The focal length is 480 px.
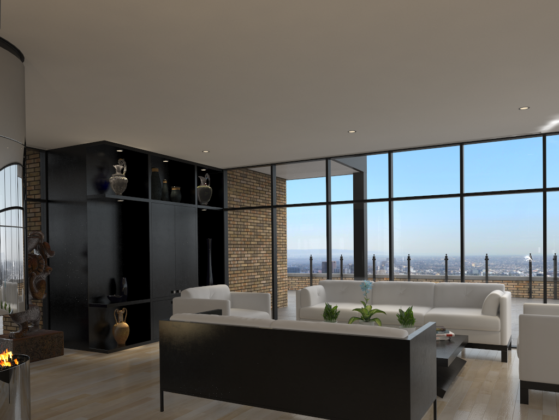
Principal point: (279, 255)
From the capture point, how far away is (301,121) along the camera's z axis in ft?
17.7

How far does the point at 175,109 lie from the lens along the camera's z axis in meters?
4.85

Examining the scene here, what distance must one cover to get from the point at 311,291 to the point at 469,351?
2.17 metres

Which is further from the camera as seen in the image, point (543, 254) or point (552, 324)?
point (543, 254)

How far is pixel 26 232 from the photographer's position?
3500 millimetres

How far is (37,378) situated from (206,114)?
129 inches

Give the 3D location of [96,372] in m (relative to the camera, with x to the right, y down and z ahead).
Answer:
(-2.00, 1.26, 5.26)

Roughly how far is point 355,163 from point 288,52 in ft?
13.0

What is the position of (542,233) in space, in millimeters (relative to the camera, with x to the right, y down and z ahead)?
(3345, -285, 6120)

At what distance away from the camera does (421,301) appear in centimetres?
648

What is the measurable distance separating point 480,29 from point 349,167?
13.8ft

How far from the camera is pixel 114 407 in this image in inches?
159

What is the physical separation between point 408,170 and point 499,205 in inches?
52.0

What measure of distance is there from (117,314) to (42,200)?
1.87 meters

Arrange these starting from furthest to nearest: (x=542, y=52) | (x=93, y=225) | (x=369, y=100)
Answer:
(x=93, y=225), (x=369, y=100), (x=542, y=52)

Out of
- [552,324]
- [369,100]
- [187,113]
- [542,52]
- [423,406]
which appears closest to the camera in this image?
[423,406]

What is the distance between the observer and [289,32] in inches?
125

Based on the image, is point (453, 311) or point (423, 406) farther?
point (453, 311)

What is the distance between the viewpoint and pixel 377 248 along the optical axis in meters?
7.16

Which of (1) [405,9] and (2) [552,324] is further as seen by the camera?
(2) [552,324]

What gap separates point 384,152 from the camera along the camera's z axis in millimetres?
7076

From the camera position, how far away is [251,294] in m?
6.40

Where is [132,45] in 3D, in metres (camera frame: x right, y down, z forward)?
(-1.02, -1.46, 3.34)
